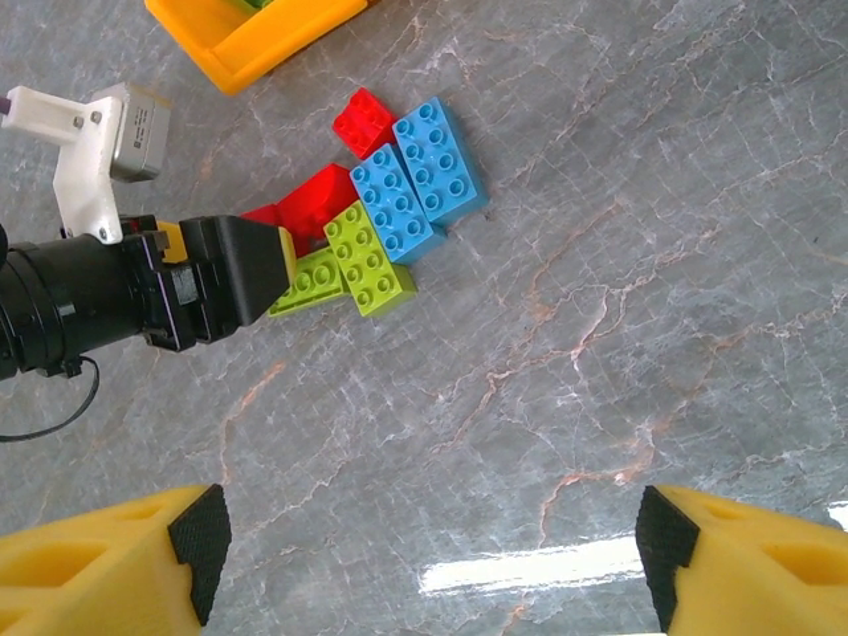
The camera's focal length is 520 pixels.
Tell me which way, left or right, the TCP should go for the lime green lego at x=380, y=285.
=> Left.
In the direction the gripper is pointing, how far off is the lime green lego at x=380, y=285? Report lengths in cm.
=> Approx. 21 centimeters.
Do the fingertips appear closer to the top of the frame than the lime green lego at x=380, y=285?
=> No.
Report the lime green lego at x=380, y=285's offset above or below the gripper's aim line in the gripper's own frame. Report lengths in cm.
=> Down: 4 centimeters.
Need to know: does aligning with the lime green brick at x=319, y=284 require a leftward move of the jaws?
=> Yes.
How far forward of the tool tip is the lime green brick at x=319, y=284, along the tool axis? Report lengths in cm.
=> Approx. 24 centimeters.
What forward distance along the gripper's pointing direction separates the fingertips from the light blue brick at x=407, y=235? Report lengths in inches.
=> Approx. 8 inches.
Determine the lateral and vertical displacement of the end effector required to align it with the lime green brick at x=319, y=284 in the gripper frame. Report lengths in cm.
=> Left: 7 centimeters, then down: 6 centimeters.
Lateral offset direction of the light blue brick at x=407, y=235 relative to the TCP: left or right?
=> Left.
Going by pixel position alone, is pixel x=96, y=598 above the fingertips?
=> No.
